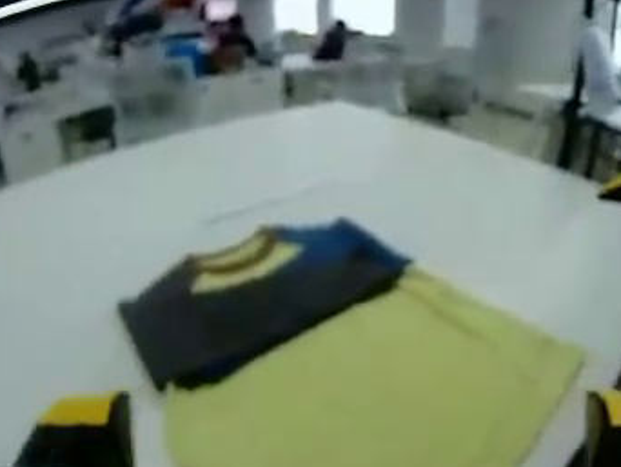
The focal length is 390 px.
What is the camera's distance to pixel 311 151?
883 millimetres

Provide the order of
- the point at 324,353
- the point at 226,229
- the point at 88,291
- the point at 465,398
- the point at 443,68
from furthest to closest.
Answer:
the point at 443,68, the point at 226,229, the point at 88,291, the point at 324,353, the point at 465,398

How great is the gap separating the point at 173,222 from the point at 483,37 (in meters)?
5.018

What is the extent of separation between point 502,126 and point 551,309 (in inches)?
161.26

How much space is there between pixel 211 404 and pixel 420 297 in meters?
0.255

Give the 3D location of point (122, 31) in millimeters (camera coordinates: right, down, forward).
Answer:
(-2973, -3045, 4847)

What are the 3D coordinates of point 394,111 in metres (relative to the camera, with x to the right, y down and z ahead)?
(0.581, -0.859, 2.581)

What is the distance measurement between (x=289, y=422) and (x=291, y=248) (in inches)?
10.65

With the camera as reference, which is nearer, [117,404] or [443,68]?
[117,404]

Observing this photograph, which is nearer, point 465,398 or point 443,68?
point 465,398

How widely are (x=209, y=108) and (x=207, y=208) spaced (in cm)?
189.2

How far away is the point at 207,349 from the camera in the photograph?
1.171 feet

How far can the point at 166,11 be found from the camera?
5130mm

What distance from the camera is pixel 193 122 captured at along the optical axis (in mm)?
1974

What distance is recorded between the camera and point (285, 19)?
5509 mm

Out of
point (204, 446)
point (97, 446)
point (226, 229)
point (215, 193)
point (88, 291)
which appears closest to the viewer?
point (97, 446)

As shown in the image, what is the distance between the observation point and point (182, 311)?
1.351 ft

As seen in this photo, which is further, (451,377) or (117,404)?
(451,377)

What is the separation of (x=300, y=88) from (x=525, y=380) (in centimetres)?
267.0

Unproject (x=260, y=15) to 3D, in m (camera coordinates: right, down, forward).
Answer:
(-0.895, -3.514, 5.540)

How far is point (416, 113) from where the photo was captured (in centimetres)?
343.3

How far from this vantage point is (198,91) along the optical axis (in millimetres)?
2257

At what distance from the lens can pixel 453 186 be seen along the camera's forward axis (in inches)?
27.40
